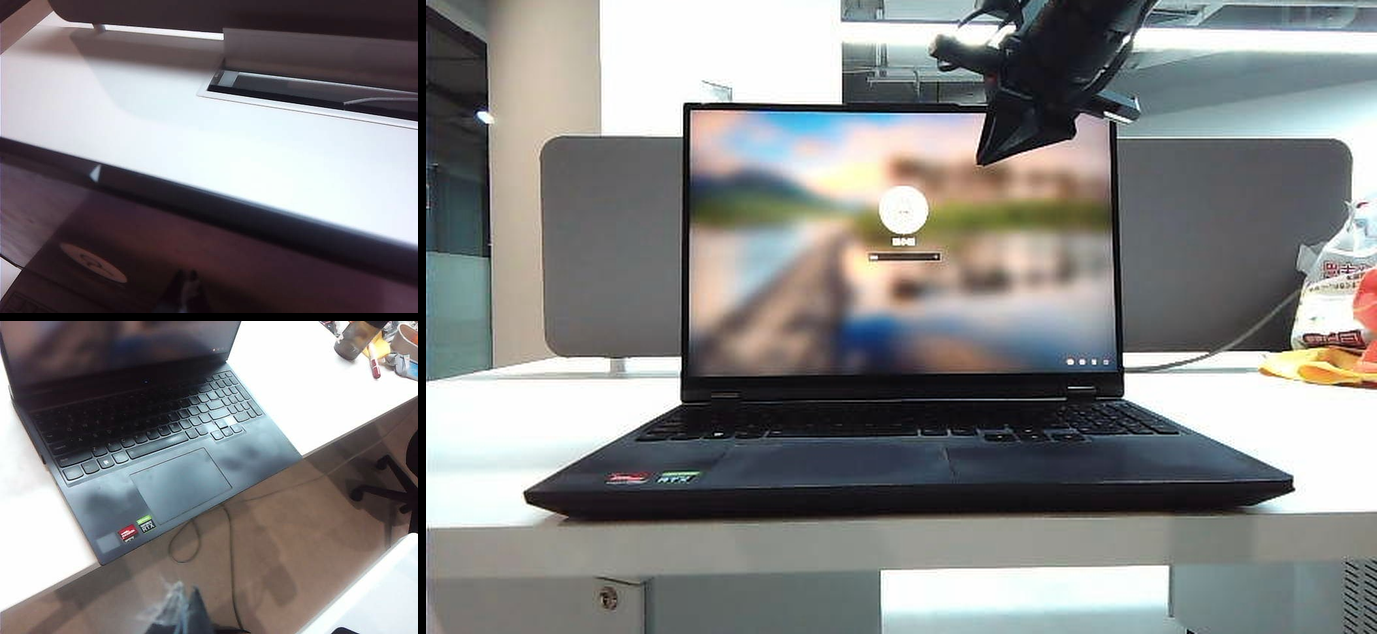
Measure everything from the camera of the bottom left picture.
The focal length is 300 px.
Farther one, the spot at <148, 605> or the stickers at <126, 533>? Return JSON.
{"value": "spot at <148, 605>"}
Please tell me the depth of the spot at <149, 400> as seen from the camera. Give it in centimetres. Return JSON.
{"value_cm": 44.7}
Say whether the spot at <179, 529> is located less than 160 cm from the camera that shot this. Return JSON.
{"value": true}
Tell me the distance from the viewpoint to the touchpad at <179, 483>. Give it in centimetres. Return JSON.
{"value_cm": 39.2}
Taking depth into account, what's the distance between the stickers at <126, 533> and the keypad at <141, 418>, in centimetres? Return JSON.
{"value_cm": 17.3}
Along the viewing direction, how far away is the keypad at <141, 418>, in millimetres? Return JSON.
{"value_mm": 424}
